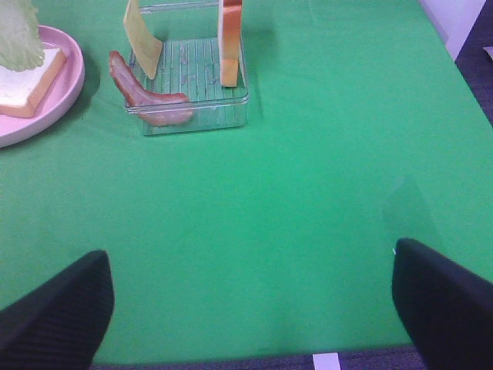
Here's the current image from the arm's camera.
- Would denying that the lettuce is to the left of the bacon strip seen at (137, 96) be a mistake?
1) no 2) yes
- 2) yes
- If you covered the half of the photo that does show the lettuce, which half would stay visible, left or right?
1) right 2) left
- 1) right
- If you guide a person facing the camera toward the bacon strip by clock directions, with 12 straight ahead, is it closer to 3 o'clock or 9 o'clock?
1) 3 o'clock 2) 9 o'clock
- 1) 3 o'clock
